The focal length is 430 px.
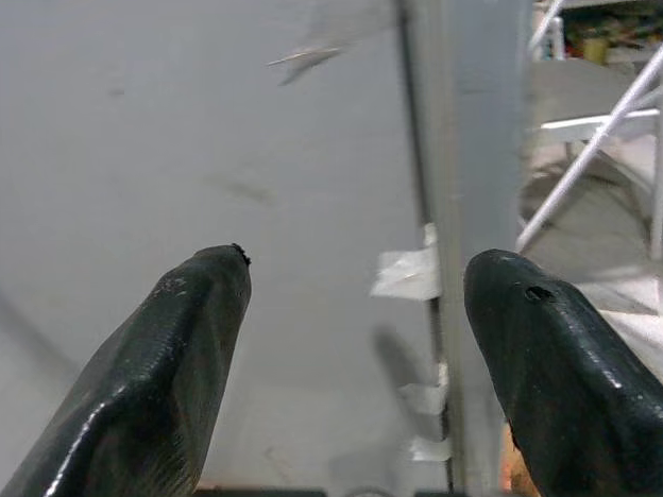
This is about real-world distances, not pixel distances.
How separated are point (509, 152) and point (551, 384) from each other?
0.129 metres

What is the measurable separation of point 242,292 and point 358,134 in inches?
4.29

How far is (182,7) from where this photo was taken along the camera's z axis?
0.168 m

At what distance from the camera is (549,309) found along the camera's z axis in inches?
2.68

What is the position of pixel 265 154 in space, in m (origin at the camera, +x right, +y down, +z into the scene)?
(-0.032, -0.045, 0.204)

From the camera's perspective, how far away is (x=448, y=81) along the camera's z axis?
0.164 meters

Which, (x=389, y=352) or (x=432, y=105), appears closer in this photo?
(x=432, y=105)

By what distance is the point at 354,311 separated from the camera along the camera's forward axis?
262 mm

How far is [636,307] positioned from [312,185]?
37.51 inches

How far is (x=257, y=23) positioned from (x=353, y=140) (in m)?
0.060

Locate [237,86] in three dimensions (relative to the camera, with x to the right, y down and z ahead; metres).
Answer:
(-0.041, -0.070, 0.185)

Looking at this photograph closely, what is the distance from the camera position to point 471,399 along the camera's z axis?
0.302 m

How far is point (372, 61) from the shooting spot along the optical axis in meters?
0.165

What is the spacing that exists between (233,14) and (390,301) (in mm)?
164

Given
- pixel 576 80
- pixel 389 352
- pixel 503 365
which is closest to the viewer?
pixel 503 365

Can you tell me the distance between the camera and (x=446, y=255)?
0.217m

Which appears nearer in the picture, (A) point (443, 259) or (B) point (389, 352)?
(A) point (443, 259)

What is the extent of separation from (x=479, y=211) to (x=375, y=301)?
0.084 metres

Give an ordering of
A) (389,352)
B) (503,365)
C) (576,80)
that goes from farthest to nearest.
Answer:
(576,80)
(389,352)
(503,365)

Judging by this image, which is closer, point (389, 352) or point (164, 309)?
point (164, 309)

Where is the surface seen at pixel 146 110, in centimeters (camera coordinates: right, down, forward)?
(-9.0, -6.7, 20.6)

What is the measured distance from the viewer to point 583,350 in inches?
2.41

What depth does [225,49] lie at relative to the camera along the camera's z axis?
17.5cm
